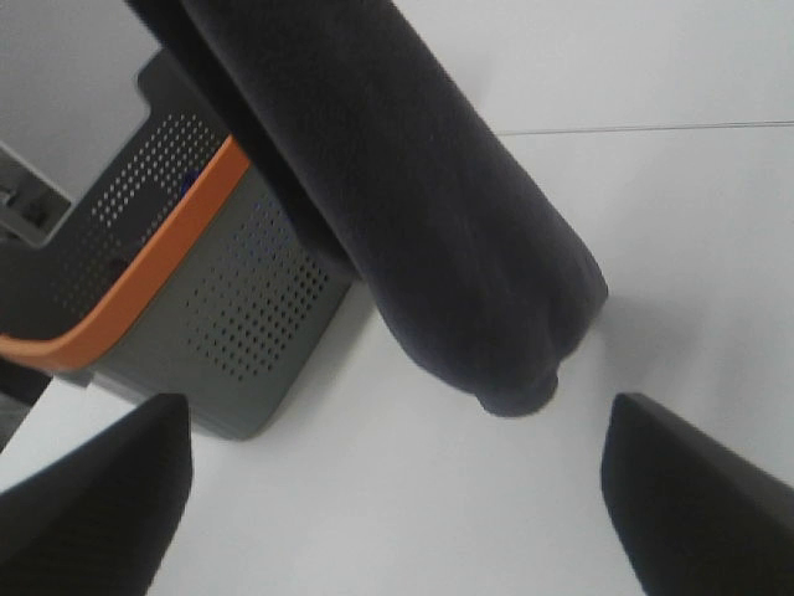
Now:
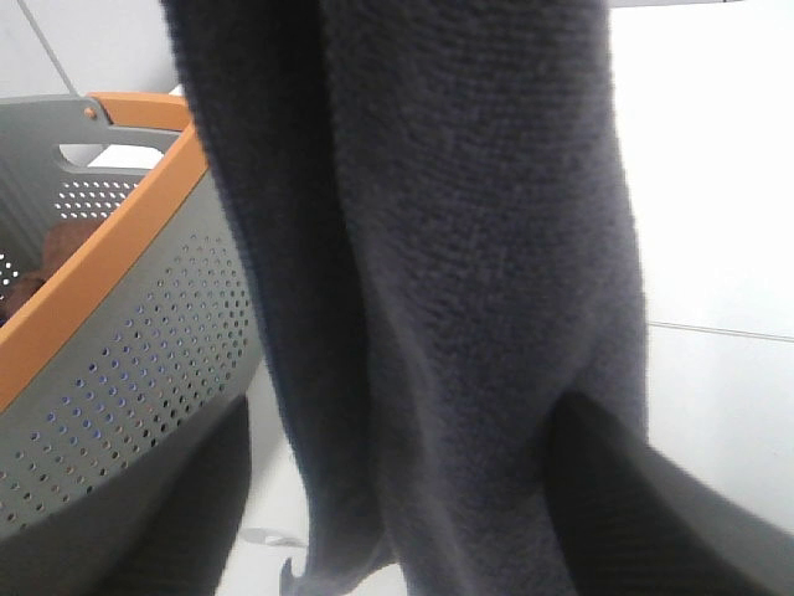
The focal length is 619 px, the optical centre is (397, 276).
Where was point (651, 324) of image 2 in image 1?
[714, 144]
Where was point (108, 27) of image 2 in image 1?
out of view
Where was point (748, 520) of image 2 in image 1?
on the gripper
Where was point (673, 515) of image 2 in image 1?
on the gripper
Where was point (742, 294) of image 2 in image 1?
out of view
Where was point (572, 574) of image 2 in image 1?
on the gripper
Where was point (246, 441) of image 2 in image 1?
on the gripper
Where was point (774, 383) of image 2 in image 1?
out of view
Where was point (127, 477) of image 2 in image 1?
on the gripper
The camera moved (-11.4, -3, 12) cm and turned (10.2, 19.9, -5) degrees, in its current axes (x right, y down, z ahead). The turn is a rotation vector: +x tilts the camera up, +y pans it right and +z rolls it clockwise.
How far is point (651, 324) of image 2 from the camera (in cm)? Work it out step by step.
In image 1: (714, 144)
Lens distortion: small
With the camera's turn undone = (714, 144) rotated by (-10.2, -19.9, 5) degrees = (476, 281)
Shift in x = 476 - 651 = -175 px
Pixels from centre = 476 - 397 = 79 px
Depth = (focal length * move right - pixels from centre * move ahead) / shift = (619 * (-11.4) - 79 * 12) / (-175) = (-7056.6 - 948) / (-175) = -8004.6 / (-175) = 45.7 cm
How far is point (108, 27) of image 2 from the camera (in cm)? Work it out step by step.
In image 1: out of view, so can't triangulate
Depth by eye ~ 73.5 cm
